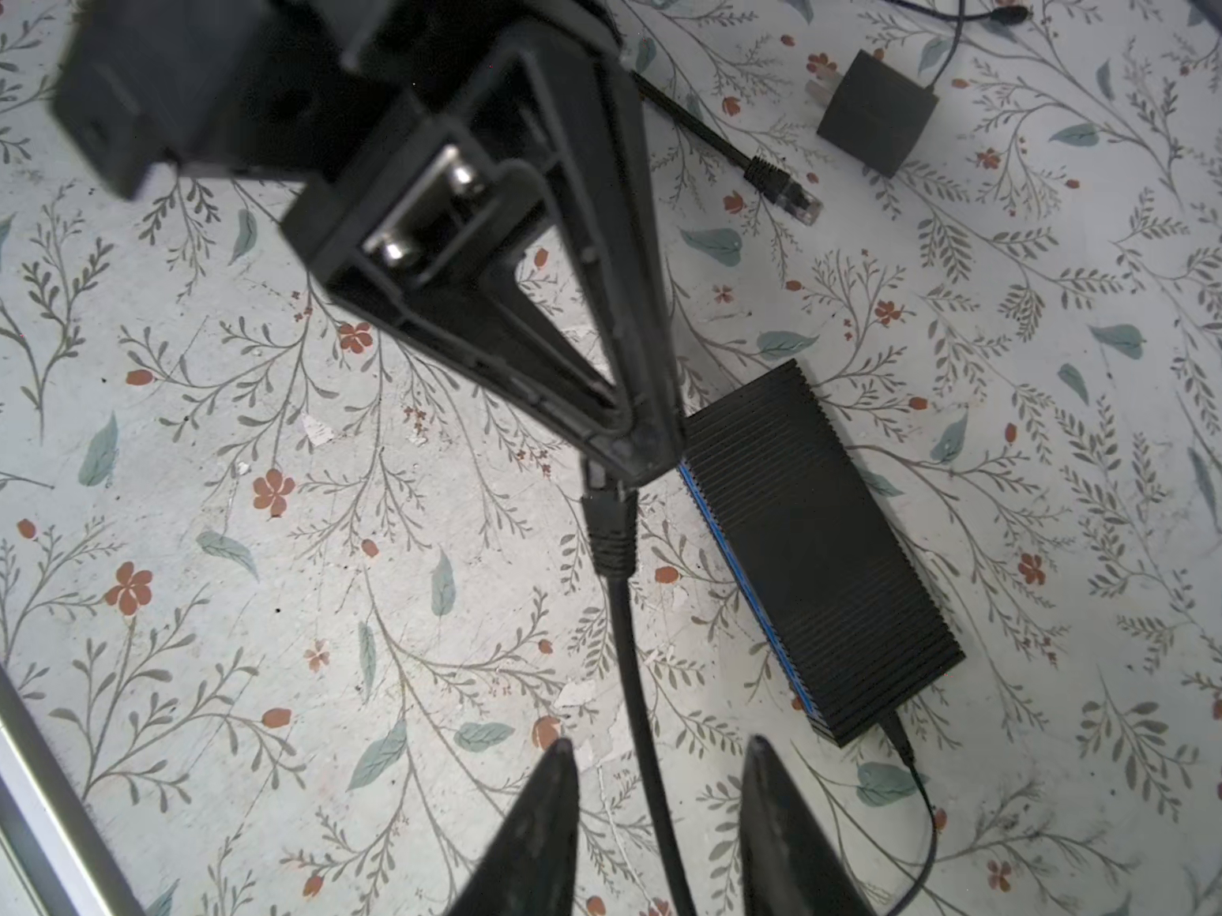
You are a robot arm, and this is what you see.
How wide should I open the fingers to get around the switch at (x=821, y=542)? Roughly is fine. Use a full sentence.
The switch at (x=821, y=542) is roughly 7 cm across.

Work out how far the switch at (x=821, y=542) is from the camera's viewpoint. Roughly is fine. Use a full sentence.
The estimated depth of the switch at (x=821, y=542) from the camera is 23 cm.

